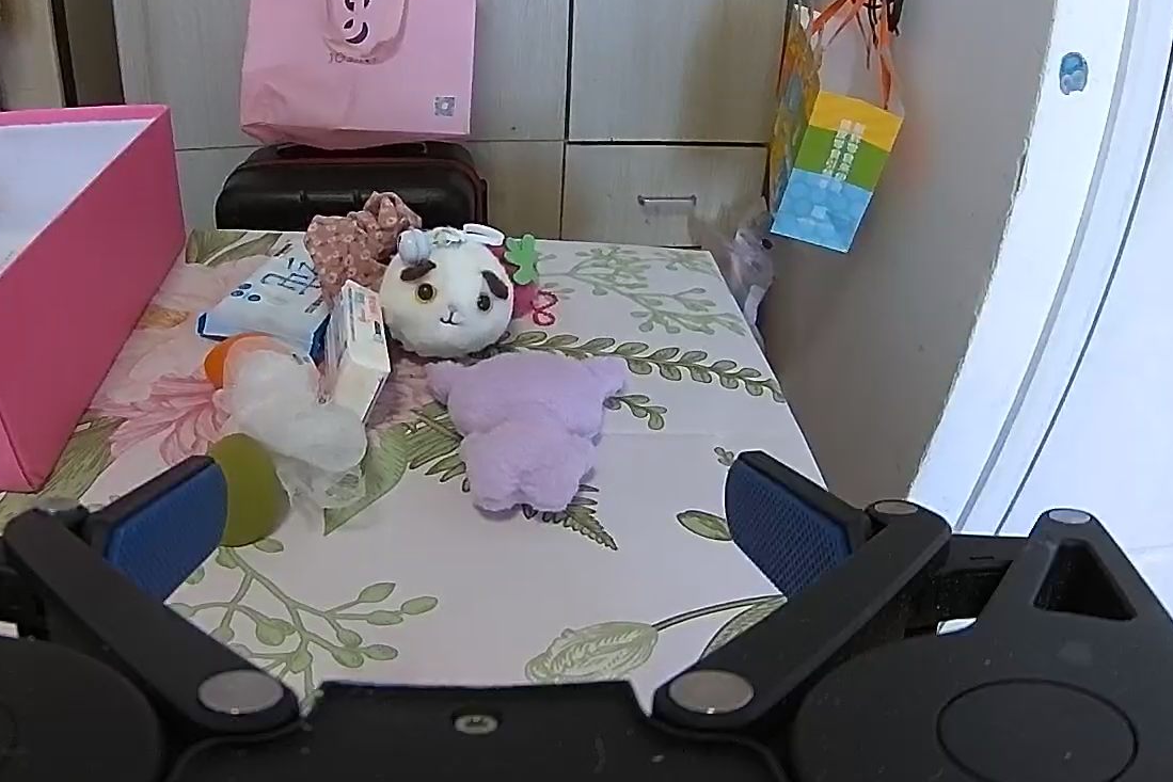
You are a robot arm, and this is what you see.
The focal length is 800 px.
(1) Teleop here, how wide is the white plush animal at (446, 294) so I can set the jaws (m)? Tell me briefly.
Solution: 0.073 metres wide.
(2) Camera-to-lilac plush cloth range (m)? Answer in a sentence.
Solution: I'd estimate 0.371 metres.
